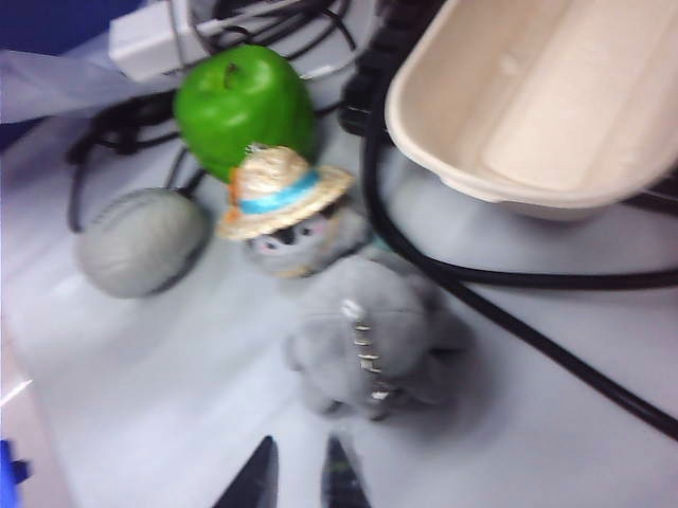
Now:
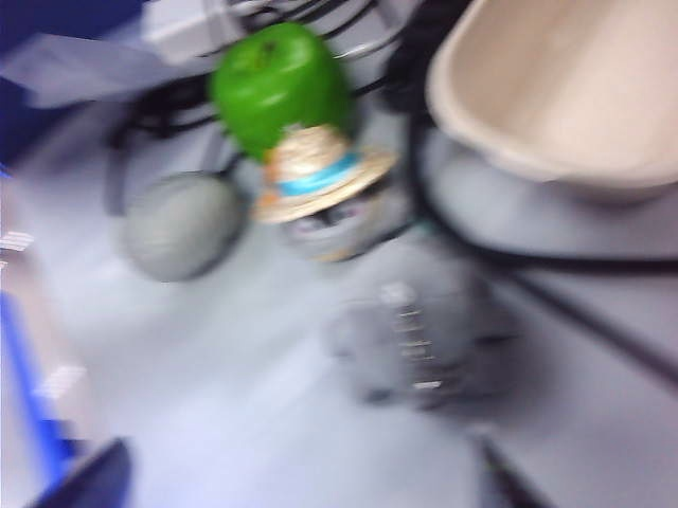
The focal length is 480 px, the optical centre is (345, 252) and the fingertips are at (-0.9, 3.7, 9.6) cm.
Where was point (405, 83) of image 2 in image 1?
[367, 104]
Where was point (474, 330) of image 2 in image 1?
[423, 344]
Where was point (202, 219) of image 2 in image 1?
[165, 236]
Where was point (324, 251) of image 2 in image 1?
[284, 267]
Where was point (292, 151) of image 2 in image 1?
[256, 170]
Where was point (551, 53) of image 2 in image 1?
[501, 77]
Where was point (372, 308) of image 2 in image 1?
[329, 323]
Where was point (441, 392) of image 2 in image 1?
[390, 402]
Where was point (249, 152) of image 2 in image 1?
[212, 171]
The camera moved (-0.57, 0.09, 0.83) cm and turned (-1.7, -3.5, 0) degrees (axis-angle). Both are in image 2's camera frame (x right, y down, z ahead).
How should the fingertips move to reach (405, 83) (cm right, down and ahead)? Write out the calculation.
Same point in image 1: (367, 104)
Lens distortion: small
Without the rotation = (367, 104) rotated by (1.7, 3.5, 0) degrees = (397, 88)
Disparity in x = 397 - 405 = -8 px, too small to triangulate
Estimated depth ≈ 27.6 cm
Right of the camera = (x - centre x) · depth / focal length = (405 - 345) · 27.6 / 480 = 3.5 cm
Down from the camera = (y - centre y) · depth / focal length = (83 - 252) · 27.6 / 480 = -9.7 cm
From the fingertips = (right, down, depth) - fingertips = (3.5, -9.7, 27.6) - (-0.9, 3.7, 9.6) = (4.4, -13.4, 18.0) cm
Between the fingers? no
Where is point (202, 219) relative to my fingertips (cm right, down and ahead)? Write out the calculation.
Same point in image 1: (165, 236)
Lens distortion: small
Without the rotation = (165, 236) rotated by (1.7, 3.5, 0) degrees = (198, 222)
Disparity in x = 198 - 202 = -4 px, too small to triangulate
Estimated depth ≈ 26.6 cm
Right of the camera = (x - centre x) · depth / focal length = (202 - 345) · 26.6 / 480 = -7.9 cm
Down from the camera = (y - centre y) · depth / focal length = (219 - 252) · 26.6 / 480 = -1.8 cm
From the fingertips = (right, down, depth) - fingertips = (-7.9, -1.8, 26.6) - (-0.9, 3.7, 9.6) = (-7.0, -5.5, 17.0) cm
Between the fingers? no
